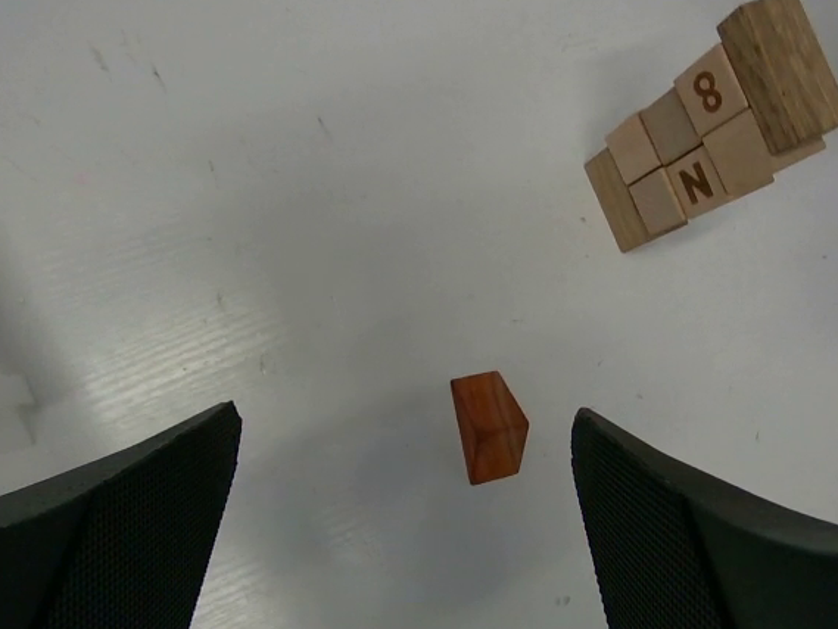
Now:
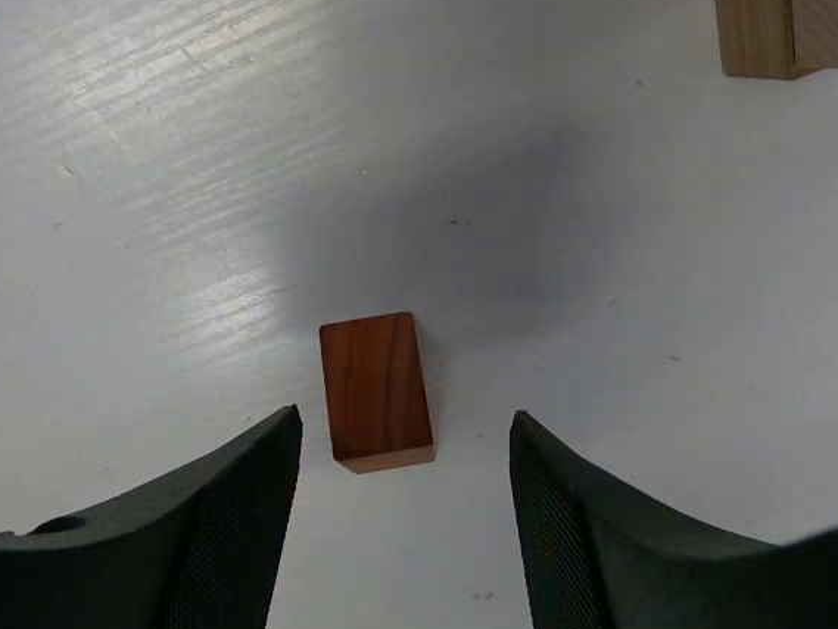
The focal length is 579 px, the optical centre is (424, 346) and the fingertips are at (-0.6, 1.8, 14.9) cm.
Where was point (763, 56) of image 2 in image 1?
[635, 235]
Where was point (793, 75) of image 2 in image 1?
[650, 239]
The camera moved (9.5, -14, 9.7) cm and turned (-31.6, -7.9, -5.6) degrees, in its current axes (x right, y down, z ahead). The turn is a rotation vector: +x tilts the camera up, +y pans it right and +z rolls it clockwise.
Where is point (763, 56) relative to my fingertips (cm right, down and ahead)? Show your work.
Match in image 1: (635, 235)
Lens distortion: small
Without the rotation = (635, 235) rotated by (31.6, 7.9, 5.6) degrees = (857, -173)
Disparity in y = -173 − 56 = -229 px
Pixels from centre = -173 − 346 = -519 px
Depth = (focal length × move down − pixels from centre × move ahead) ÷ disparity = (579 × (-14) − (-519) × 9.7) ÷ (-229) = (-8106 − (-5034.3)) ÷ (-229) = -3071.7 ÷ (-229) = 13.4 cm
Right of the camera ≈ 8.0 cm
Down from the camera ≈ -6.8 cm
From the fingertips = (right, down, depth) − fingertips = (8.0, -6.8, 13.4) − (-0.6, 1.8, 14.9) = (8.6, -8.6, -1.5) cm
Between the fingers? no
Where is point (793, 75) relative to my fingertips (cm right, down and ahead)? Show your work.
Match in image 1: (650, 239)
Lens distortion: small
Without the rotation = (650, 239) rotated by (31.6, 7.9, 5.6) degrees = (877, -164)
Disparity in y = -164 − 75 = -239 px
Pixels from centre = -164 − 346 = -510 px
Depth = (focal length × move down − pixels from centre × move ahead) ÷ disparity = (579 × (-14) − (-510) × 9.7) ÷ (-239) = (-8106 − (-4947)) ÷ (-239) = -3159 ÷ (-239) = 13.2 cm
Right of the camera = (x − centre x) × depth ÷ focal length = (793 − 424) × 13.2 ÷ 579 = 8.4 cm
Down from the camera = (y − centre y) × depth ÷ focal length = (75 − 346) × 13.2 ÷ 579 = -6.2 cm
From the fingertips = (right, down, depth) − fingertips = (8.4, -6.2, 13.2) − (-0.6, 1.8, 14.9) = (9.0, -8.0, -1.7) cm
Between the fingers? no
